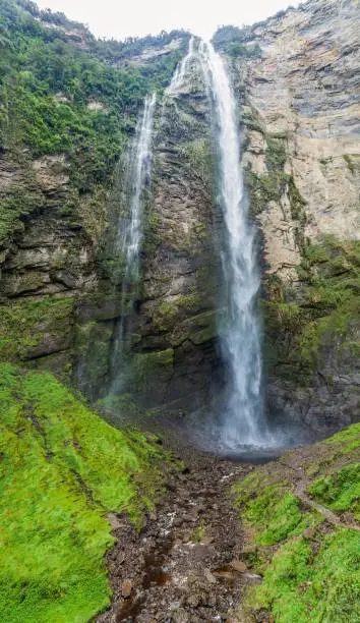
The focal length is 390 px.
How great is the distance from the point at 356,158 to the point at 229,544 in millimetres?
30932

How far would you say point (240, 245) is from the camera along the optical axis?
30.1 meters

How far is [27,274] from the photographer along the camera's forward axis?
2242 cm

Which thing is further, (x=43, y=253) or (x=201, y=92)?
(x=201, y=92)

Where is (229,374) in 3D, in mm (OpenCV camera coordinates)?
(3656, 4636, 28984)

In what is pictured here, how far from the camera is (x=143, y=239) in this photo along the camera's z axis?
26828mm

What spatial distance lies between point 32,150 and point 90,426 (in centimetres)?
1670

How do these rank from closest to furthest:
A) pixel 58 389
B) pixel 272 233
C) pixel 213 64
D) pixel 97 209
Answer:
pixel 58 389 < pixel 97 209 < pixel 272 233 < pixel 213 64

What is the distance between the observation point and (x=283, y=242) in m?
30.4

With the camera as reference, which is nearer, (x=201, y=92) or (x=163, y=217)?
(x=163, y=217)

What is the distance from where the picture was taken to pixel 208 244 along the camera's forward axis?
2862 cm

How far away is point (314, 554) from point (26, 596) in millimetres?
6933

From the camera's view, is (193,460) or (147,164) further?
(147,164)

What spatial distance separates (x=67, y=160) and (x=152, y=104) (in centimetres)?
1240

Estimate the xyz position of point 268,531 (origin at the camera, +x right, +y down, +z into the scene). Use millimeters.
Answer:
(2658, 6576, 11680)

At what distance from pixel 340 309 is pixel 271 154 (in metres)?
14.8

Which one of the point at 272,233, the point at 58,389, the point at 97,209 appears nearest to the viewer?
the point at 58,389

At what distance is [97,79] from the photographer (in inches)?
1244

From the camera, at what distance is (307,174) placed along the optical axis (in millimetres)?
32812

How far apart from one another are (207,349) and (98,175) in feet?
46.2

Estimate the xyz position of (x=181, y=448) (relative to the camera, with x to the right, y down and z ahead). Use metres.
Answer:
(0.09, 7.65, 21.88)

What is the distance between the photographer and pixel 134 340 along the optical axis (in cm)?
2584

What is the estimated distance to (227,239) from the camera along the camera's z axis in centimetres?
2959
